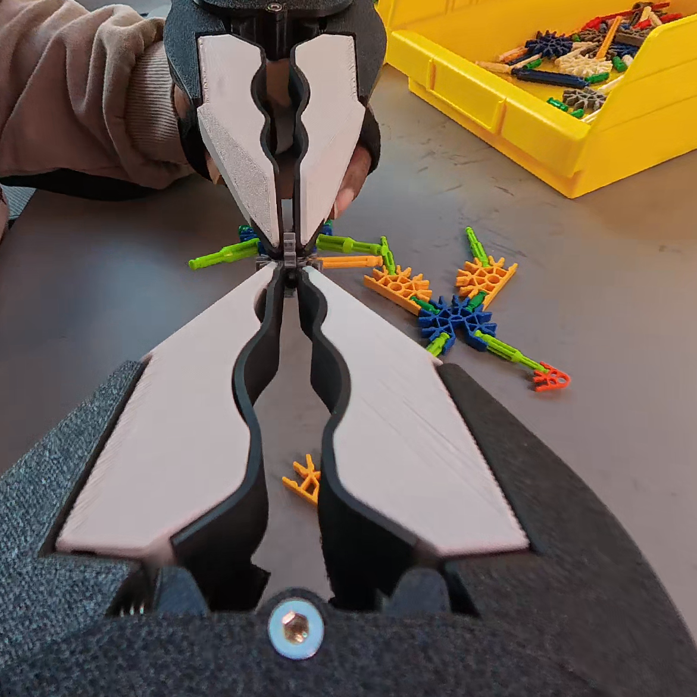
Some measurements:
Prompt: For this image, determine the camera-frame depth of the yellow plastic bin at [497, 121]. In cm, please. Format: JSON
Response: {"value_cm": 30.8}

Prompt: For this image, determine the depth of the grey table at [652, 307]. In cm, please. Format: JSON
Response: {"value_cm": 26.3}

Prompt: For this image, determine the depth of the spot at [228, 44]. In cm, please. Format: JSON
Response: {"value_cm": 18.0}

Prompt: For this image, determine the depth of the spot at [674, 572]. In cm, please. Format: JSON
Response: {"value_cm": 18.9}

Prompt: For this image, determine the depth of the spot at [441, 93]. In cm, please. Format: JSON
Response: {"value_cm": 34.6}

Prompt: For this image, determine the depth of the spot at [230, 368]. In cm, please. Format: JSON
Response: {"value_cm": 9.3}

